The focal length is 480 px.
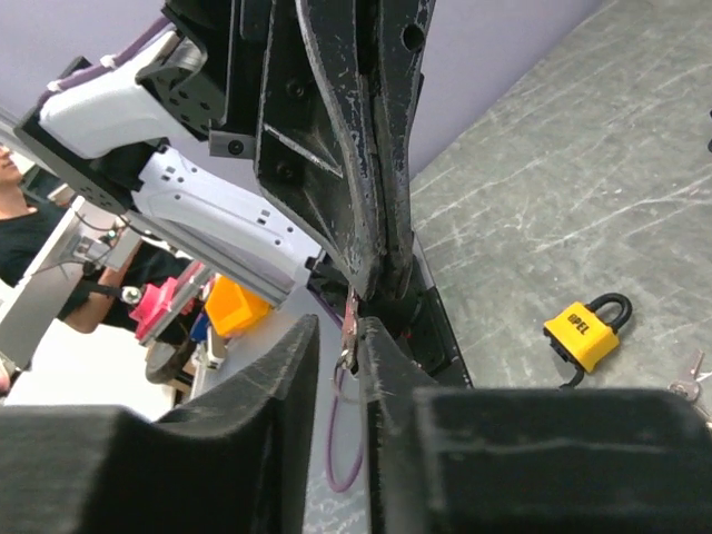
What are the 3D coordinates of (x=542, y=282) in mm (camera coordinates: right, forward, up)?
(180, 463, -14)

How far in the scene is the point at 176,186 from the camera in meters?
0.483

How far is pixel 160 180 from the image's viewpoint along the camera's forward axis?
48.1 centimetres

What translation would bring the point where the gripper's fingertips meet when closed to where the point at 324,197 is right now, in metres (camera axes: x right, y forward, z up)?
(-0.006, 0.014, 0.041)

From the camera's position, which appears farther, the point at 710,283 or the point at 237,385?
the point at 710,283

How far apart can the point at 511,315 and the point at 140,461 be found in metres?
0.466

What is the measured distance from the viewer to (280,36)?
0.518 ft

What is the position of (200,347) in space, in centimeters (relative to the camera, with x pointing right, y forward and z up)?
(-31.9, 99.6, -16.6)

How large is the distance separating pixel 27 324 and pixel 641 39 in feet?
3.311

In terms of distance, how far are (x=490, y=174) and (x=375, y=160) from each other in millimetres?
524

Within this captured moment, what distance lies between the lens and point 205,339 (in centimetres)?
104.1

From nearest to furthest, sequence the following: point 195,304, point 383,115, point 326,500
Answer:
point 383,115 → point 326,500 → point 195,304

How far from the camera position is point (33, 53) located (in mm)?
634

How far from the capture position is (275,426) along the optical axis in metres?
0.069

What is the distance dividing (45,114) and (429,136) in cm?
51.9

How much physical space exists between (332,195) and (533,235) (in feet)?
1.310

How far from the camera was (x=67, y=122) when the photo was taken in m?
0.400

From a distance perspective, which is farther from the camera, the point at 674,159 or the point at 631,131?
the point at 631,131

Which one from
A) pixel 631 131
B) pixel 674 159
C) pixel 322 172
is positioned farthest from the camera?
pixel 631 131

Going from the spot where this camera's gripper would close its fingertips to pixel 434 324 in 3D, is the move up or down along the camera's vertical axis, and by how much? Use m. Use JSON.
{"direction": "down", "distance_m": 0.045}

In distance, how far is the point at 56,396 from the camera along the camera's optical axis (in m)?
2.599

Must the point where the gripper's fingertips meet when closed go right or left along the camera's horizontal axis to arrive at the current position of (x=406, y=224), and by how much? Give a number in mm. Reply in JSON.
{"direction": "right", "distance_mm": 19}

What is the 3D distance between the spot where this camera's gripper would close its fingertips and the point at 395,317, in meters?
0.404

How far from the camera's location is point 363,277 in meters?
0.134

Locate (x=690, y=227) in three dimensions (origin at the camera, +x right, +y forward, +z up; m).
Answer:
(0.266, 0.378, 0.031)

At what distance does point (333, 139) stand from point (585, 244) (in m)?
0.367

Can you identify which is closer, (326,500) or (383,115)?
(383,115)
